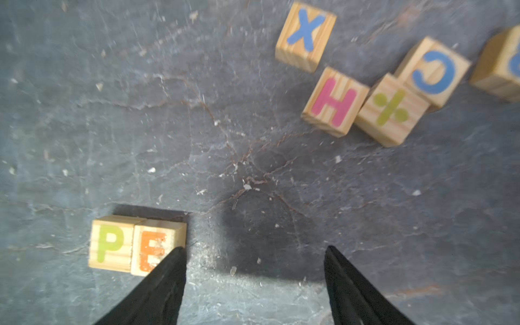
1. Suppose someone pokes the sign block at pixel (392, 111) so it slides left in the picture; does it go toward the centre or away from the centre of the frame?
toward the centre
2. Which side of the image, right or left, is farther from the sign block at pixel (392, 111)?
left
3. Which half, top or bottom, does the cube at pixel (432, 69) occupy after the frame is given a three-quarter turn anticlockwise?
bottom
